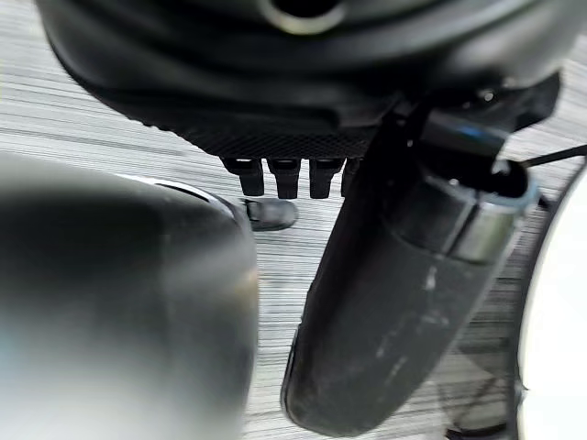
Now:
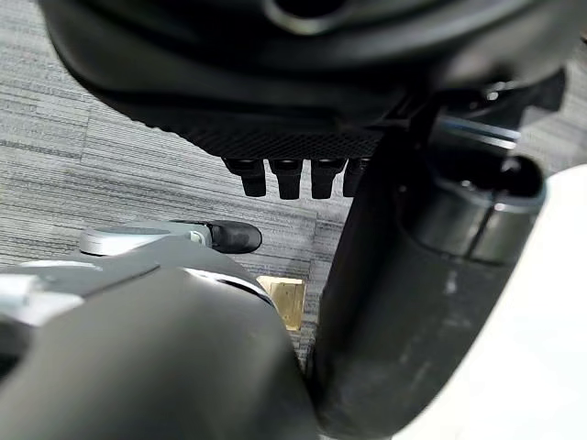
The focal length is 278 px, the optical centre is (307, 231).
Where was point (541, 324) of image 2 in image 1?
out of view
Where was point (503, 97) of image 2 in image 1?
on the gripper
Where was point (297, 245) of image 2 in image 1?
hidden
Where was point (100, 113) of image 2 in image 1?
hidden
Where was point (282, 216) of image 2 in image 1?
hidden
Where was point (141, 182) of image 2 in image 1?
hidden
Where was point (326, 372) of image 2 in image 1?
on the gripper
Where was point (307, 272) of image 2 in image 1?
hidden
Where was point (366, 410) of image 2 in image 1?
on the gripper
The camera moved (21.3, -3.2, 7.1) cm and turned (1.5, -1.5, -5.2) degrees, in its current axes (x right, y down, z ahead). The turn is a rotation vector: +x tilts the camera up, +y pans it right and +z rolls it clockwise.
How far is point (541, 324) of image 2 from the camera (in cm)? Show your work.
Same point in image 1: out of view, so can't triangulate
Depth ≈ 35.5 cm
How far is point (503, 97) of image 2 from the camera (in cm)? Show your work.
Same point in image 1: it moves with the camera, so can't triangulate
Depth ≈ 4.8 cm
